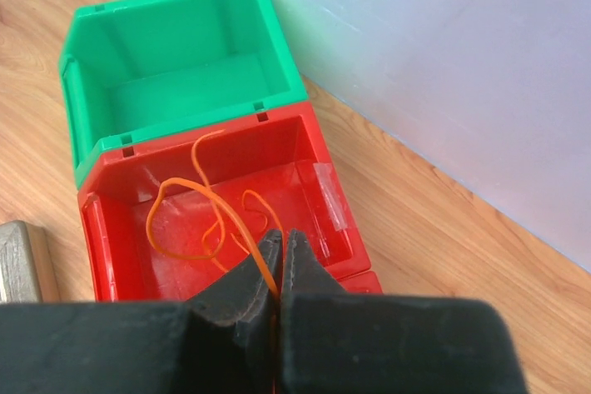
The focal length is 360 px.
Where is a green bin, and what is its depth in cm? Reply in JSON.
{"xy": [175, 66], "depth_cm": 32.8}
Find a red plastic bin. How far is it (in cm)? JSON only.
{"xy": [268, 157], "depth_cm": 28.6}
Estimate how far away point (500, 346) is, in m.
0.03
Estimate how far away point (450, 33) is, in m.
0.21
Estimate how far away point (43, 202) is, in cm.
29.2
